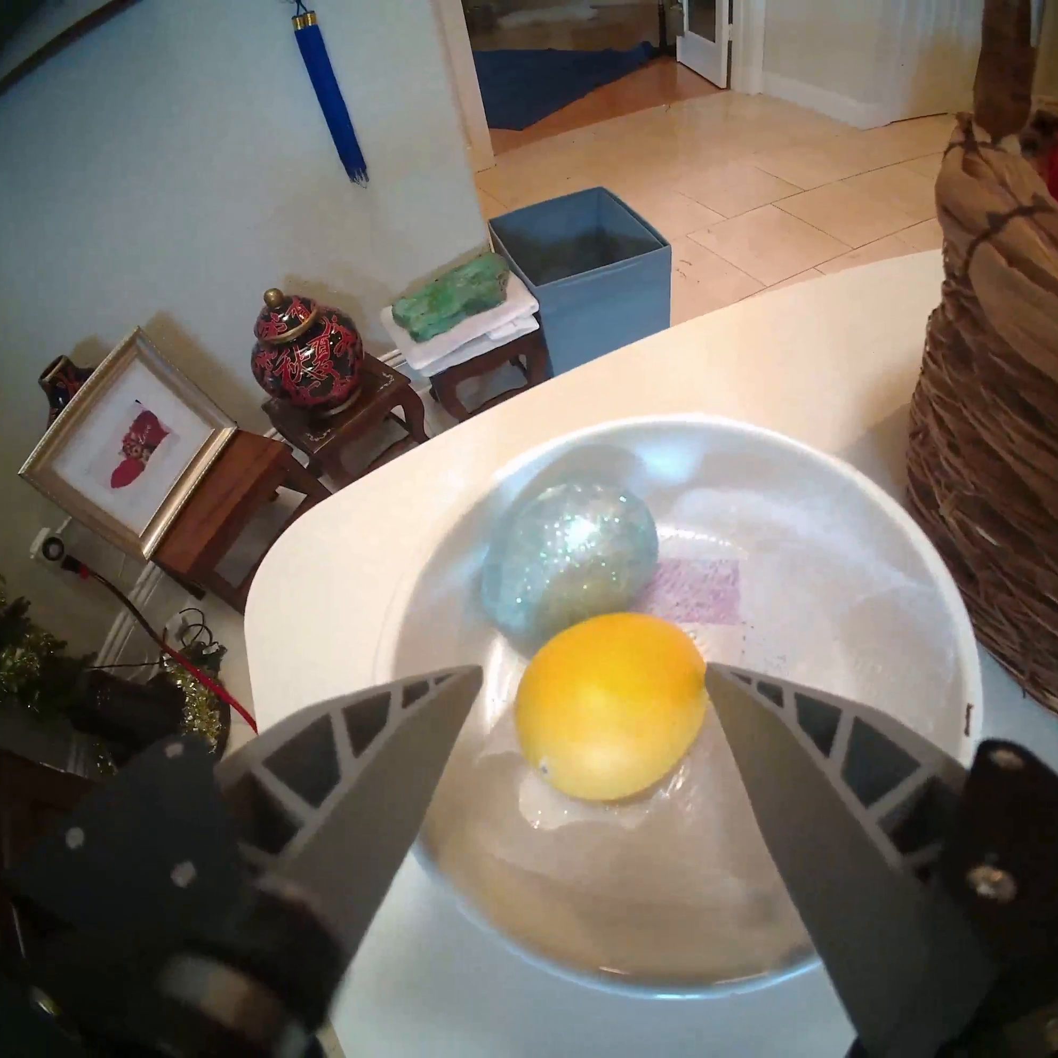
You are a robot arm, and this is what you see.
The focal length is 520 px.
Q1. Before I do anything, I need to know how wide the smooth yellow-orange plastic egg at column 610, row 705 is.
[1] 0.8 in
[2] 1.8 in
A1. 2

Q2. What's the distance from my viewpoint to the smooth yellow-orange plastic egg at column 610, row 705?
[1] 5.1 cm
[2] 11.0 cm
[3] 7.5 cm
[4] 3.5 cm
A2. 2

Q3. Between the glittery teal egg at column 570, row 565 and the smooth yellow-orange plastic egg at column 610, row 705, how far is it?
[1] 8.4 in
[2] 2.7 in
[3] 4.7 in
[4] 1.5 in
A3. 4

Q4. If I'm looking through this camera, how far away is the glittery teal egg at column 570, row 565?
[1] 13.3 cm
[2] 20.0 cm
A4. 1

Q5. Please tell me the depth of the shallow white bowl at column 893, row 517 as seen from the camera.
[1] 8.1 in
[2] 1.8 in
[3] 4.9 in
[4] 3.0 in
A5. 3

